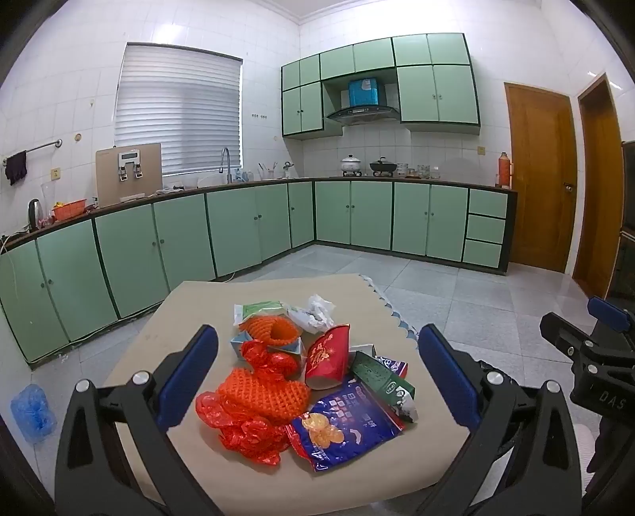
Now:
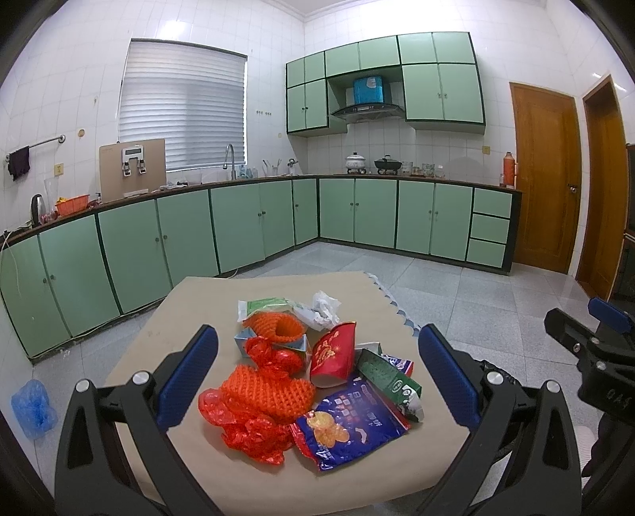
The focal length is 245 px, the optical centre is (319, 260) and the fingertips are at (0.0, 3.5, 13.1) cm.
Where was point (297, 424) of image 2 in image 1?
[292, 425]
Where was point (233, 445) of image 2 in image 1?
[231, 446]
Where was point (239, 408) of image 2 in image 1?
[236, 410]
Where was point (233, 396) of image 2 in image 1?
[229, 398]
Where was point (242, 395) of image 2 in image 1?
[238, 397]
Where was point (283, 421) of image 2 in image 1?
[278, 423]
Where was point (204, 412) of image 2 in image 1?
[201, 414]
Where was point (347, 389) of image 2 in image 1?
[341, 390]
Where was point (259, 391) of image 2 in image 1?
[255, 393]
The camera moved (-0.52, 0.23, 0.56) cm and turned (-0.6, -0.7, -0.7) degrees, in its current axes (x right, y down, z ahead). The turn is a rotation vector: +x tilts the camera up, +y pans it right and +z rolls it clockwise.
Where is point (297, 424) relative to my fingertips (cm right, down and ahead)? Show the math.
Match in image 1: (292, 425)
Lens distortion: too large to triangulate
Depth by eye ≈ 23.2 cm
Right of the camera ≈ -2.6 cm
Down from the camera ≈ 18.7 cm
From the fingertips = (right, down, depth) − fingertips = (-2.6, 18.7, 23.2) − (0.0, 3.5, 13.1) = (-2.6, 15.2, 10.1) cm
Between the fingers? no
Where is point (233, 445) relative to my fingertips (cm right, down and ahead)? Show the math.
Match in image 1: (231, 446)
Lens distortion: too large to triangulate
Depth by eye ≈ 19.9 cm
Right of the camera ≈ -9.5 cm
Down from the camera ≈ 20.4 cm
From the fingertips = (right, down, depth) − fingertips = (-9.5, 20.4, 19.9) − (0.0, 3.5, 13.1) = (-9.5, 16.9, 6.8) cm
Between the fingers? no
